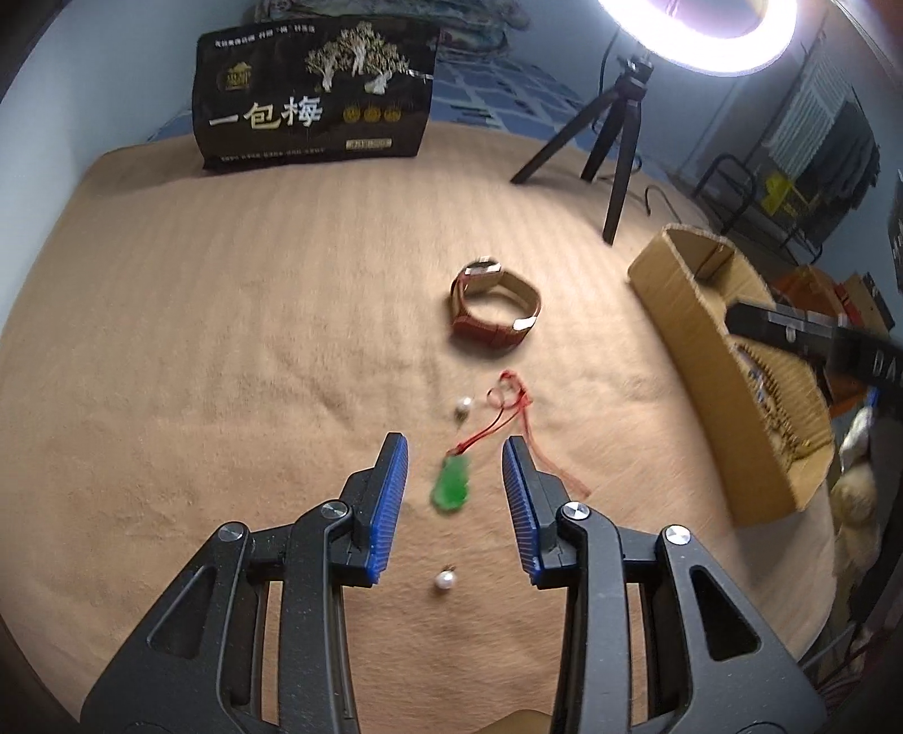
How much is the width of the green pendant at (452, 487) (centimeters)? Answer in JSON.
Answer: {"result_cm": 1.7}
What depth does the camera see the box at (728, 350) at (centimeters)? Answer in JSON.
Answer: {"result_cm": 18.3}
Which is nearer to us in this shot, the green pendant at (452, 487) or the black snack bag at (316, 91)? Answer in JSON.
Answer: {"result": "green pendant"}
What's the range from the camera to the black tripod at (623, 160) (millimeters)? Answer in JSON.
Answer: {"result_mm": 275}
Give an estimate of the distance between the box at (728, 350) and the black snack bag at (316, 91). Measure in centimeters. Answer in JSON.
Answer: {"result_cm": 39.8}
